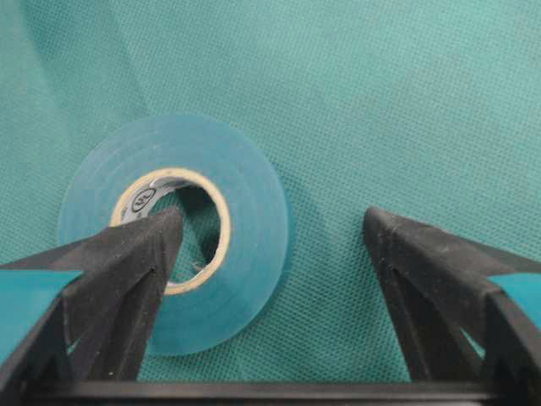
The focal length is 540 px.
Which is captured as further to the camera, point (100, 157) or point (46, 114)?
point (46, 114)

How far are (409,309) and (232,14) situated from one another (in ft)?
0.374

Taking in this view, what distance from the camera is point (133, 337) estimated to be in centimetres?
12.7

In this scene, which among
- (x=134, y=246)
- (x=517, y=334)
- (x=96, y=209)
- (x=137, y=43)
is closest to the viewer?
(x=517, y=334)

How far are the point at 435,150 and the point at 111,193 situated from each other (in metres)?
0.100

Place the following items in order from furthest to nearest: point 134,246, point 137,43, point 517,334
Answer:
point 137,43
point 134,246
point 517,334

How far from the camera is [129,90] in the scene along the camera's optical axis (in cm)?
18.8

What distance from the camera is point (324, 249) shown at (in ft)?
0.556

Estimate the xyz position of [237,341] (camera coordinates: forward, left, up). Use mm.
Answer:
(170, 7, -45)

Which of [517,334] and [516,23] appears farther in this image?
[516,23]

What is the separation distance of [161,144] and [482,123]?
98 millimetres

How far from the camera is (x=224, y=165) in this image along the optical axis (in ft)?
0.523

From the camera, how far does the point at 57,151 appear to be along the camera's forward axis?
19.0 centimetres

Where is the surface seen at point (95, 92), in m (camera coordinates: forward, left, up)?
(0.191, 0.058, 0.037)

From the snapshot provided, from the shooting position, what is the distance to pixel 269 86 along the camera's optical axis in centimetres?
18.0

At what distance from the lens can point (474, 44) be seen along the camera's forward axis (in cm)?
17.1

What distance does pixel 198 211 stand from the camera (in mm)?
177

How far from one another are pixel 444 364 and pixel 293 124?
89 millimetres

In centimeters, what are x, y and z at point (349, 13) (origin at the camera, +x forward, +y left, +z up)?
(17.9, -2.9, 6.0)

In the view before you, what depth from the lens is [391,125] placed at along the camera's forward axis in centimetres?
17.1

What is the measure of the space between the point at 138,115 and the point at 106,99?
1.4 centimetres

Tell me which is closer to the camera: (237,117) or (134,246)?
(134,246)

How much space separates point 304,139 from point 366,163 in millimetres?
21
